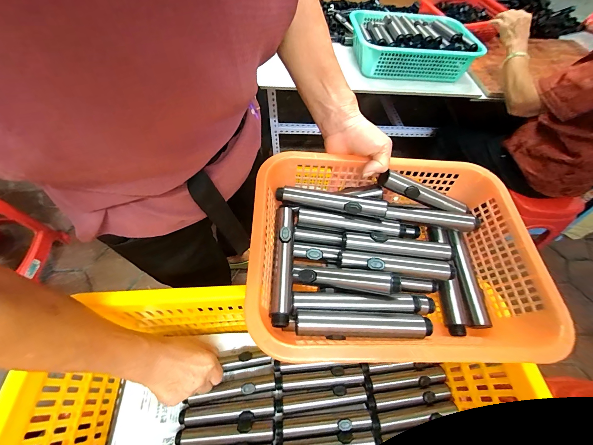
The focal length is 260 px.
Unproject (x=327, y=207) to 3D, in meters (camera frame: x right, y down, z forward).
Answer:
(0.044, -0.020, 0.355)

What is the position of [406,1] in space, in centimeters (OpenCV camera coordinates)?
(48.2, -97.1, 112.5)

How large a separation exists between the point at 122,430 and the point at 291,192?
44.0cm

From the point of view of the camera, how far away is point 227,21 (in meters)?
0.182

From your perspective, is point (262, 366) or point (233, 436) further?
point (262, 366)

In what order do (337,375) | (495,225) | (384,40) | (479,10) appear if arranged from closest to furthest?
(495,225)
(337,375)
(384,40)
(479,10)

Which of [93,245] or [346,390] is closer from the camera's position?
[346,390]

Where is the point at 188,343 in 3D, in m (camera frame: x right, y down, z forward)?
(-0.164, 0.183, 0.389)

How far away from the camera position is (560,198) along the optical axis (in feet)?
2.578

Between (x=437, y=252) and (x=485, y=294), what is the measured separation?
0.088 m

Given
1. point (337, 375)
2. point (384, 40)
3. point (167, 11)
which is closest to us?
point (167, 11)

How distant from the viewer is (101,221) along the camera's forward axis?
30.7 centimetres

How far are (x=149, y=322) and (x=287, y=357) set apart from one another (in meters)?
0.282

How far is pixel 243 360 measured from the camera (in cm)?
44.0

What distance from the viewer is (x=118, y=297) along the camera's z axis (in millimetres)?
324

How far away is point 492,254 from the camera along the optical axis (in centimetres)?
34.0

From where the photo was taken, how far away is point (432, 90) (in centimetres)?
82.2

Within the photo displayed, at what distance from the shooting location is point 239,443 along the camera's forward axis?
382 millimetres

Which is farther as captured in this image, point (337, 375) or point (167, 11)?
point (337, 375)

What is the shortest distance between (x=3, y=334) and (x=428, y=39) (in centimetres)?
103.0

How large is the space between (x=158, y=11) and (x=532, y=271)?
1.385 feet

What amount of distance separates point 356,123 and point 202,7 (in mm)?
216

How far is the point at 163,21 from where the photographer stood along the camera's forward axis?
0.154m
